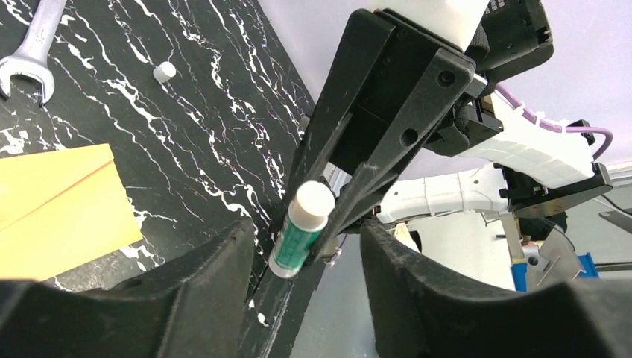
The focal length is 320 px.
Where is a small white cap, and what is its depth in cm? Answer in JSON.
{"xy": [165, 70], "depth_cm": 40.7}
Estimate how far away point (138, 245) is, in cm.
35.1
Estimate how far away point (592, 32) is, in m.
0.541
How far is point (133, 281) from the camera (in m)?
0.076
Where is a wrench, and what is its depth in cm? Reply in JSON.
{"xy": [24, 63], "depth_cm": 29.2}
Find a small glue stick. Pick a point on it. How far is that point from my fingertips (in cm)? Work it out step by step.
Where the fingertips would meet: at (305, 220), depth: about 14.9 cm
Small glue stick: at (312, 204), depth: about 13.2 cm
Ahead = object depth - fingertip depth = 13.2 - 14.9 = -1.7 cm
Right of the fingertips: about 0.3 cm
Down from the fingertips: about -0.8 cm
Total distance = sqrt(ahead^2 + right^2 + down^2) = sqrt((-1.7)^2 + 0.3^2 + (-0.8)^2) = 1.9 cm
